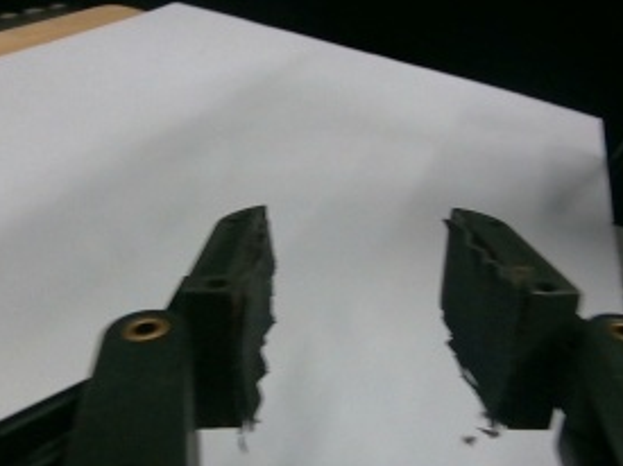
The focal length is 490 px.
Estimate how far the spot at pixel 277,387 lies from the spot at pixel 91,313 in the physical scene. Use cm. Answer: about 8.9 centimeters
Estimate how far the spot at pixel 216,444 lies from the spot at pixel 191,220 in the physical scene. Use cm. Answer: about 13.4 centimeters
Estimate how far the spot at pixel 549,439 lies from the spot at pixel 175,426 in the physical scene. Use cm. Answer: about 19.0 centimeters
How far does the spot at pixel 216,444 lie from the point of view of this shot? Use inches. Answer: about 7.0 inches
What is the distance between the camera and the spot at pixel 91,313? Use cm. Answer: about 21.6 centimeters
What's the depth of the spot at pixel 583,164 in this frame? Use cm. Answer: about 40.6 centimeters
